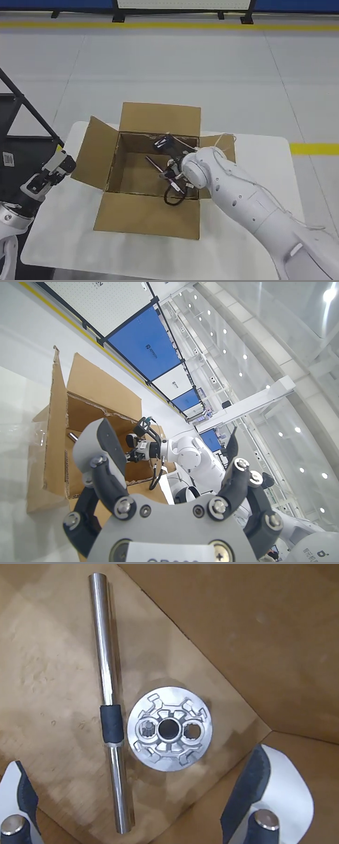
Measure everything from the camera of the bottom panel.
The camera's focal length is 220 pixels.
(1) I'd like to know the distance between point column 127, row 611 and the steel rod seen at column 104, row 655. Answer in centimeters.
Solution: 4.7 cm
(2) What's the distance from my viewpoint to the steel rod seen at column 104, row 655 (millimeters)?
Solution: 190 mm
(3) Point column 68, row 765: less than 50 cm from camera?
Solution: yes
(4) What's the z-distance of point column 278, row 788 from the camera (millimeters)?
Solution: 79 mm
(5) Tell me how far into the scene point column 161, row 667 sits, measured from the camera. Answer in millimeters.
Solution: 211 mm
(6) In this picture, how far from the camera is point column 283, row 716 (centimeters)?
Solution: 18.0 cm
